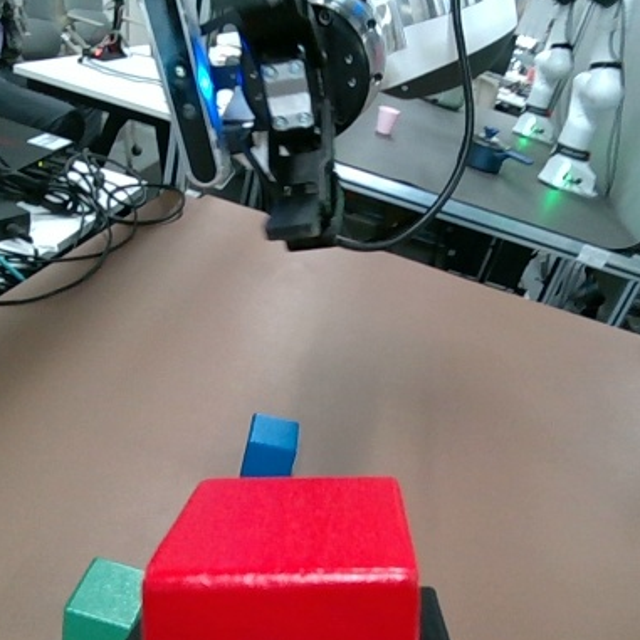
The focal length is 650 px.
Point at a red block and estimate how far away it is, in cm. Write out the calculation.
Pixel: (284, 593)
Edges: (143, 624), (417, 624)
Apparent span = 417 − 143 = 274 px
True span ≈ 4.6 cm
Distance = focal length × true span ÷ apparent span = 650 × 4.6 ÷ 274 = 10.9 cm
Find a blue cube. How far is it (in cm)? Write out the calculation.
Pixel: (272, 435)
Edges: (248, 444), (295, 454)
Apparent span = √((295 − 248)² + (454 − 444)²) = 48 px
True span ≈ 4.9 cm
Distance = focal length × true span ÷ apparent span = 650 × 4.9 ÷ 48 = 66.4 cm
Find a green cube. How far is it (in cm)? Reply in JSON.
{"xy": [104, 602], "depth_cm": 46.1}
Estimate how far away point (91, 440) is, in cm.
67.9
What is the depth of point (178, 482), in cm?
65.9
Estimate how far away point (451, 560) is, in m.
0.667
